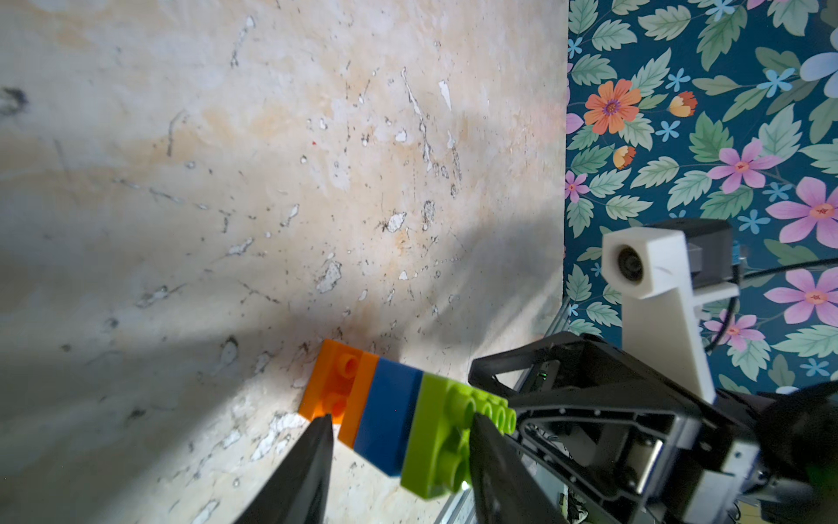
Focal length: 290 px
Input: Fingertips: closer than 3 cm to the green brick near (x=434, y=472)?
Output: yes
